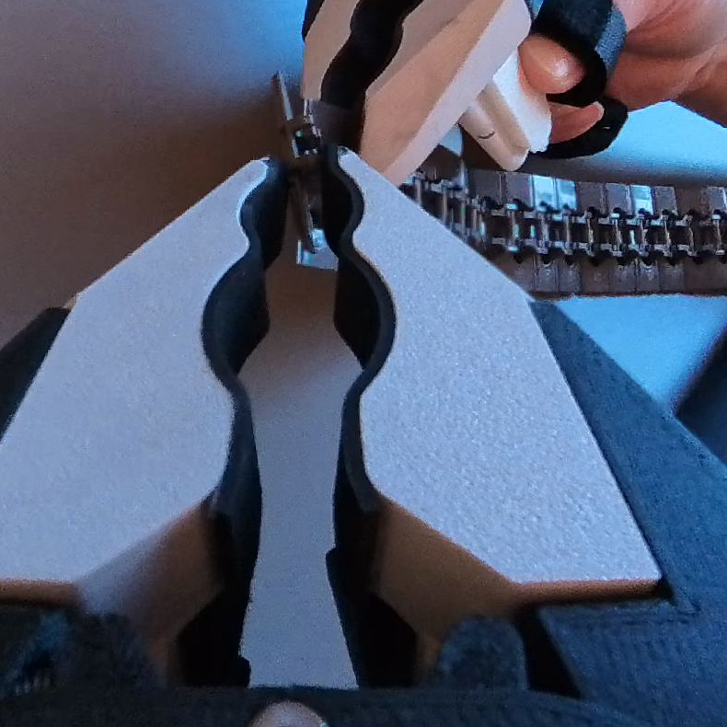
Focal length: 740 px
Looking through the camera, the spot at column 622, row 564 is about 72 mm away.
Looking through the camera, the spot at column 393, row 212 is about 112 mm away.
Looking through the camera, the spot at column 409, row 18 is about 168 mm away.
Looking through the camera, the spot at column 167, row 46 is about 223 mm away.
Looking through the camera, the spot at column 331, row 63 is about 178 mm away.
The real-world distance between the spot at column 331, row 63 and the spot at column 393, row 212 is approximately 85 mm.
